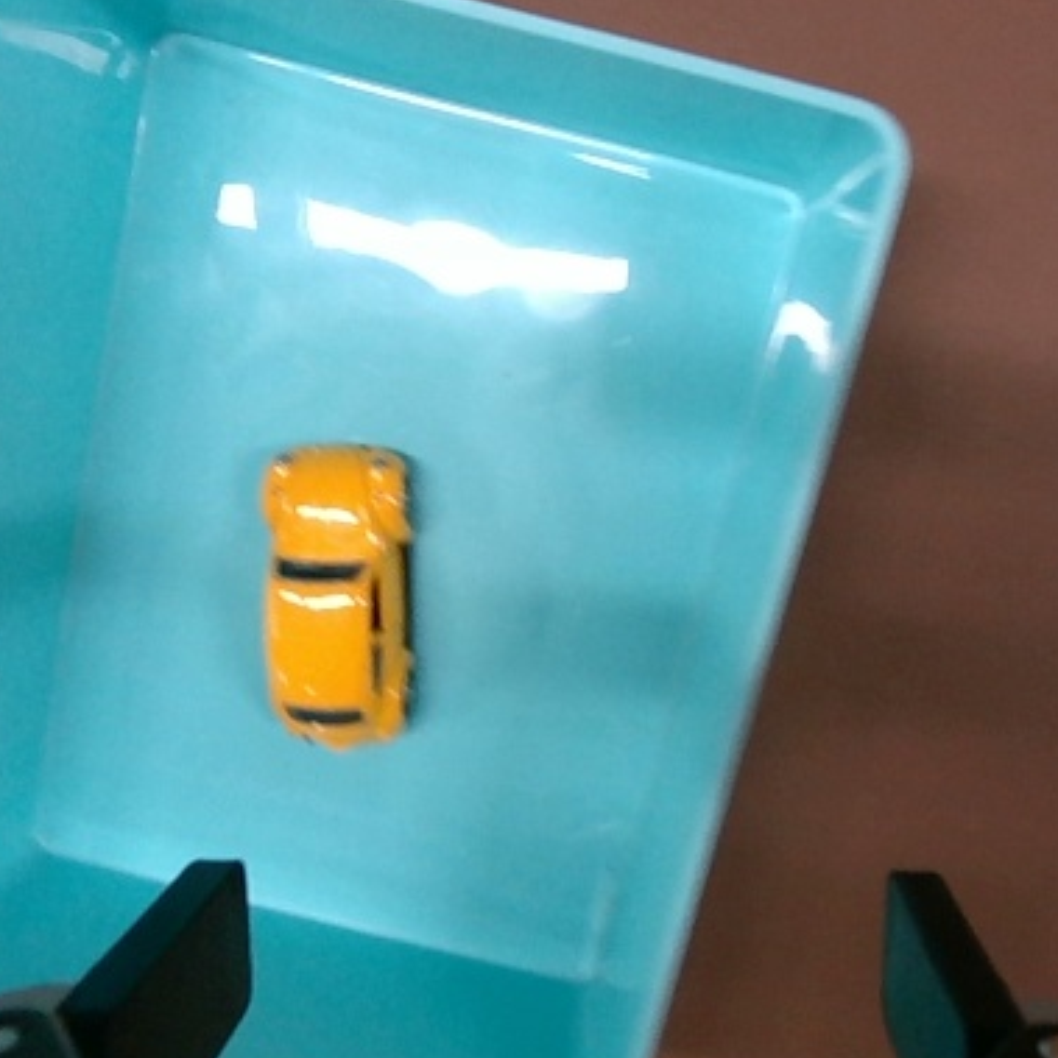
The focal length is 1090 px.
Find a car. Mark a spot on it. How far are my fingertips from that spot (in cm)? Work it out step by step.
Where the fingertips would meet: at (569, 931), depth ~ 16.4 cm
Car: at (336, 593), depth ~ 34.8 cm
Ahead = object depth - fingertip depth = 34.8 - 16.4 = 18.4 cm
Right of the fingertips ~ -8.6 cm
Down from the fingertips ~ -4.0 cm
Distance = sqrt(ahead**2 + right**2 + down**2) = sqrt(18.4**2 + (-8.6)**2 + (-4.0)**2) = 20.7 cm
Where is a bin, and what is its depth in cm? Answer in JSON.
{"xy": [799, 515], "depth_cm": 28.4}
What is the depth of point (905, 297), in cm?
36.1
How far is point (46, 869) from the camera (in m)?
0.40
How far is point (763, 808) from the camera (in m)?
0.40
